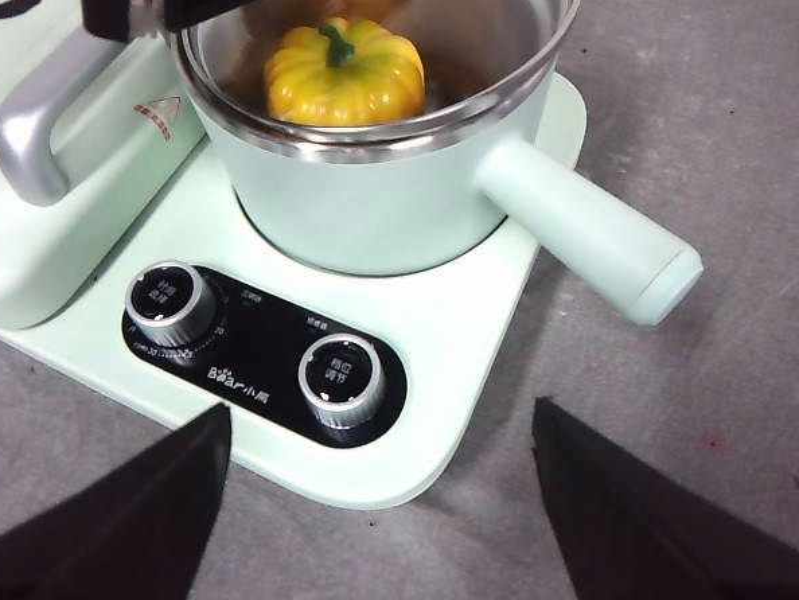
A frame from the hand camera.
In the camera view, is neither 'the gripper is left of the handle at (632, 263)' nor 'the handle is right of the gripper' false?
Yes.
For the shortest reach from an image edge to the handle, should the arm enter from the right or left edge?
Right.
